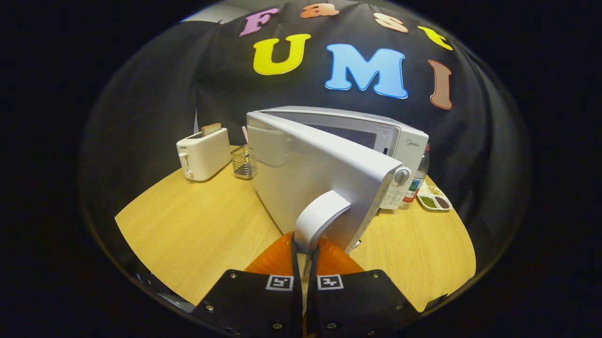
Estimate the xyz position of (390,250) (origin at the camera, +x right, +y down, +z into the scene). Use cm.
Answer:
(18.1, 18.5, 25.5)

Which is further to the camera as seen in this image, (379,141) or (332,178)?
(379,141)

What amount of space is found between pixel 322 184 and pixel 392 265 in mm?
268

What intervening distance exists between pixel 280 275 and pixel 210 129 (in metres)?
0.566

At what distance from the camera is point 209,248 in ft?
0.780

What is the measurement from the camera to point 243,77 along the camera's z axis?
1.991 feet

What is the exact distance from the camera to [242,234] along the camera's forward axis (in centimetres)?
29.1

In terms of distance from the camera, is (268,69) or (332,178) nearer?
(332,178)

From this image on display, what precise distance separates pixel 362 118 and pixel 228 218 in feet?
1.300

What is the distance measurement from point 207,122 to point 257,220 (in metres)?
0.856

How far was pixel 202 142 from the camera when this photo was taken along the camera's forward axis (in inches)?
16.29

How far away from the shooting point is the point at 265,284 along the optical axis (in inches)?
2.37

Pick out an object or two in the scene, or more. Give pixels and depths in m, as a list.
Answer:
- round grey dial [402, 175]: 0.290 m
- curved white door handle [320, 218]: 0.106 m

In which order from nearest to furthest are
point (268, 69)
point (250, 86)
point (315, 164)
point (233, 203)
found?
1. point (315, 164)
2. point (233, 203)
3. point (268, 69)
4. point (250, 86)

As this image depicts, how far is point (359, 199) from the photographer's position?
0.335 feet

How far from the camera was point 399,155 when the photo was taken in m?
0.271

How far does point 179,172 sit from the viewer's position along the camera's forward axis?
0.529 metres

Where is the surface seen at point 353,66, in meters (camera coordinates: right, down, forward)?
(0.203, -0.523, 0.467)
